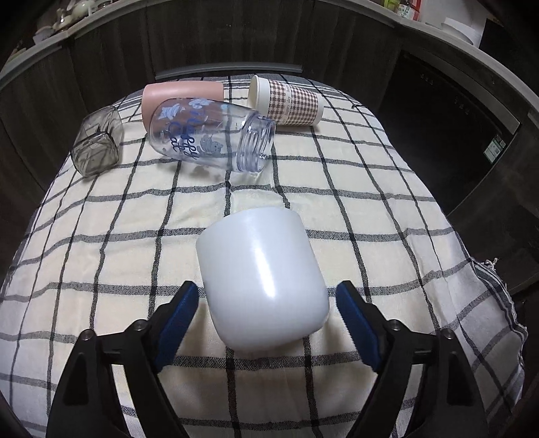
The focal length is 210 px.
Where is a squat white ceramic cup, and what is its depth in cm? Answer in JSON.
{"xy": [266, 292], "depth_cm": 8.8}
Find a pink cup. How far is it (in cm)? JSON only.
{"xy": [156, 93], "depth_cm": 18.8}
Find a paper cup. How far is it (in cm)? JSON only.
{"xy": [287, 104], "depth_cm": 22.2}
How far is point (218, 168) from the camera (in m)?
0.21
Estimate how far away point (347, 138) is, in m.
0.27
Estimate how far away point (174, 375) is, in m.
0.11
